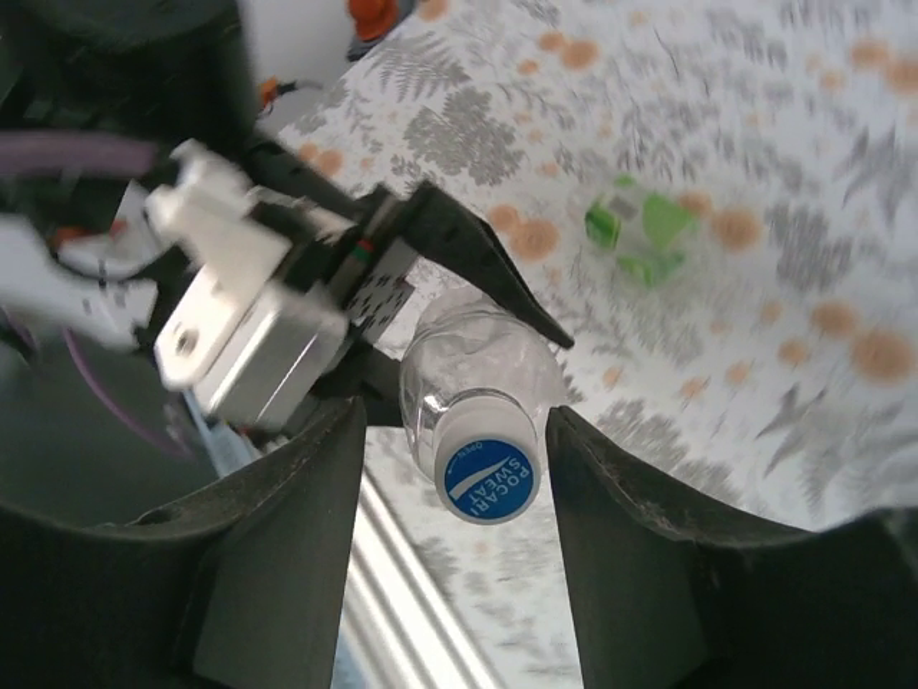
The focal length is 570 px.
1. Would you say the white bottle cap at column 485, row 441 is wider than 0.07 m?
No.
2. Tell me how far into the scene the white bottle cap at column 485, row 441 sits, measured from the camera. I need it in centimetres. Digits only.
15.2
